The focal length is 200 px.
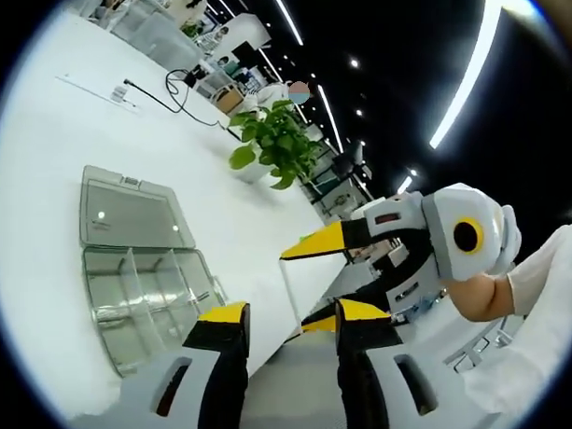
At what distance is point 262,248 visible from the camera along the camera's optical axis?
0.52 m

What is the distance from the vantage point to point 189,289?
0.778 ft

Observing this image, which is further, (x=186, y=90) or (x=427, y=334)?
(x=427, y=334)

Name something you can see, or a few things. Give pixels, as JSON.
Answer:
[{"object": "clear plastic box", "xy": [128, 214]}]

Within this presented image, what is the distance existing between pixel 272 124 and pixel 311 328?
63.3 centimetres

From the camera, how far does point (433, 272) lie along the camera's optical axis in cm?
13.1

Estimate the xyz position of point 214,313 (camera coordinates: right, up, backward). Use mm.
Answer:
(-37, -51, -87)

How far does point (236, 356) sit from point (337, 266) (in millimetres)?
1207

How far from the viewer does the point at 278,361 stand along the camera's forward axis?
0.27 metres

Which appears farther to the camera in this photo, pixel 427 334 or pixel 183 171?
pixel 427 334

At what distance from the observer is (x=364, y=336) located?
0.216 feet

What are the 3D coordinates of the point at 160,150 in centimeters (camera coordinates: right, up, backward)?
(-28.0, 14.3, -35.9)

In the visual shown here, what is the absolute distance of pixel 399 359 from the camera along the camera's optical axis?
0.159 feet

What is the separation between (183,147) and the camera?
45.3cm

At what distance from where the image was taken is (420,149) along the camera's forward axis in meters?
3.12

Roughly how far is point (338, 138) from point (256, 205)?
5.48m

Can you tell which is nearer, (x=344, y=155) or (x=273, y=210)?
(x=273, y=210)

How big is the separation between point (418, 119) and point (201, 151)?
3685mm
